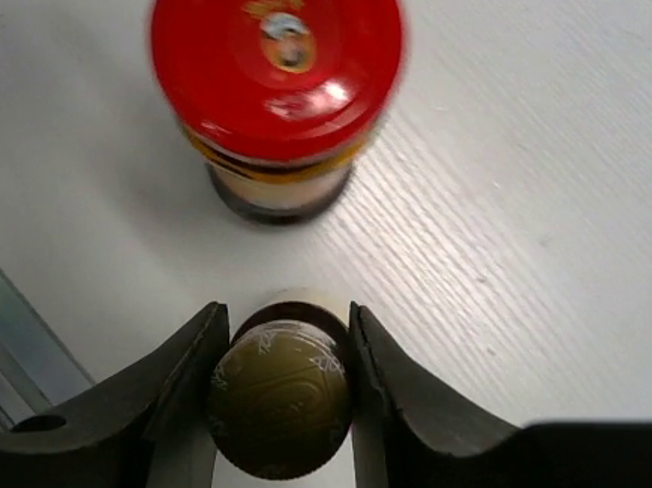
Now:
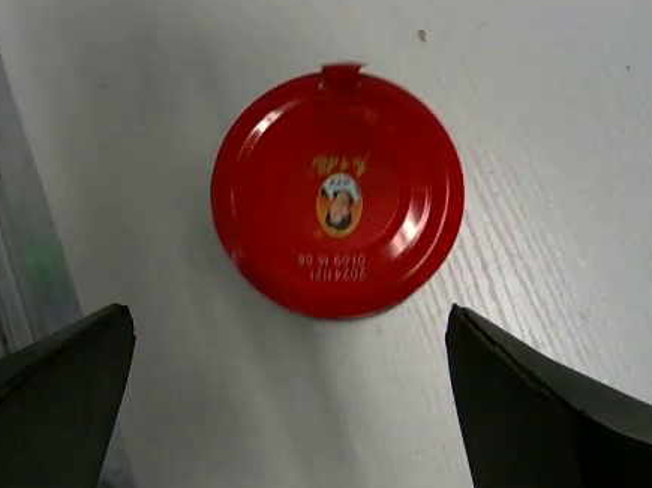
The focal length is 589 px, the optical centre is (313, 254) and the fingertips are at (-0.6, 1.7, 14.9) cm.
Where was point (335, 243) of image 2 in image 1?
[299, 82]
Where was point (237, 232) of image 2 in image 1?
[200, 109]
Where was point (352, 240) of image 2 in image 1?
[315, 74]
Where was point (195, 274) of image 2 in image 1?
[139, 227]
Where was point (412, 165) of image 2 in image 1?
out of view
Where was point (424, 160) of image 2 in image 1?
out of view
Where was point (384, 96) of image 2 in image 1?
out of view
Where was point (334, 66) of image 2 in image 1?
out of view
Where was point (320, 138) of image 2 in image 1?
out of view
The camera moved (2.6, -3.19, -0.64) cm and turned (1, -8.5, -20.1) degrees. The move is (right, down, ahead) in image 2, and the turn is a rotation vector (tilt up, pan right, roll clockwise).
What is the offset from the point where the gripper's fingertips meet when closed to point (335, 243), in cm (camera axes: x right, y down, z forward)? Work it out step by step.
In image 1: (299, 82)
Lens distortion: small
Without the rotation = (299, 82) rotated by (-1, 8.5, 20.1) degrees = (444, 111)
Disparity in y = 111 - 243 = -132 px
Pixels from centre = 111 - 254 = -143 px
Depth = (focal length * move down - pixels from centre * move ahead) / disparity = (589 * (-3.19) - (-143) * (-0.64)) / (-132) = (-1878.91 - 91.52) / (-132) = -1970.43 / (-132) = 14.9 cm
Right of the camera = (x - centre x) * depth / focal length = (335 - 313) * 14.9 / 589 = 0.6 cm
Down from the camera = (y - centre y) * depth / focal length = (243 - 254) * 14.9 / 589 = -0.3 cm
From the fingertips = (right, down, depth) - fingertips = (0.6, -0.3, 14.9) - (-0.6, 1.7, 14.9) = (1.2, -2.0, 0.0) cm
If I closed now, would that point be between the fingertips? maybe
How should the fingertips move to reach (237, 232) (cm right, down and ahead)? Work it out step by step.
In image 1: (200, 109)
Lens distortion: small
Without the rotation = (200, 109) rotated by (-1, 8.5, 20.1) degrees = (341, 107)
Disparity in y = 107 - 232 = -125 px
Pixels from centre = 107 - 254 = -147 px
Depth = (focal length * move down - pixels from centre * move ahead) / disparity = (589 * (-3.19) - (-147) * (-0.64)) / (-125) = (-1878.91 - 94.08) / (-125) = -1972.99 / (-125) = 15.8 cm
Right of the camera = (x - centre x) * depth / focal length = (237 - 313) * 15.8 / 589 = -2.0 cm
Down from the camera = (y - centre y) * depth / focal length = (232 - 254) * 15.8 / 589 = -0.6 cm
From the fingertips = (right, down, depth) - fingertips = (-2.0, -0.6, 15.8) - (-0.6, 1.7, 14.9) = (-1.4, -2.3, 0.9) cm
If I closed now, would that point be between the fingertips? no
